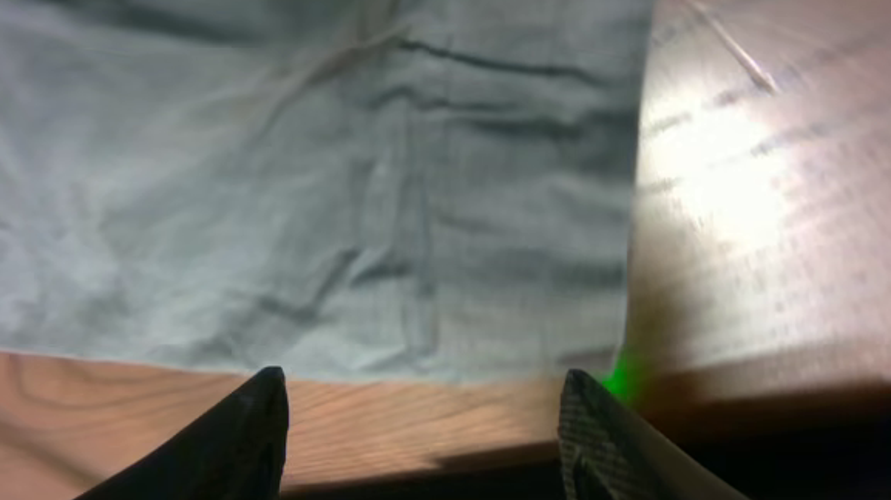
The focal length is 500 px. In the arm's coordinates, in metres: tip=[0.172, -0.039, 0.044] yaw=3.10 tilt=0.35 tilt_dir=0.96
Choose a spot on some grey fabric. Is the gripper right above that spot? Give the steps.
Grey fabric: at (286, 147)
Going straight down, the gripper lands at: (467, 210)
Offset right in the picture ≈ -0.053 m
Offset up in the picture ≈ 0.013 m
Picture right, in the arm's axes = (cos(yaw), sin(yaw)) = (cos(3.10), sin(3.10)) = (-0.999, 0.042)
Picture up, in the arm's axes = (-sin(yaw), cos(yaw)) = (-0.042, -0.999)
Move = offset right * picture right + offset up * picture up = -0.053 * (-0.999, 0.042) + 0.013 * (-0.042, -0.999) = (0.052, -0.015) m
Target = tip + move = (0.172, -0.039) + (0.052, -0.015) = (0.224, -0.054) m
Distance to move = sqrt(0.052^2 + (-0.015)^2) = 0.054 m
Lined up (within 0.02 m)? 0.054 >= 0.02, so no
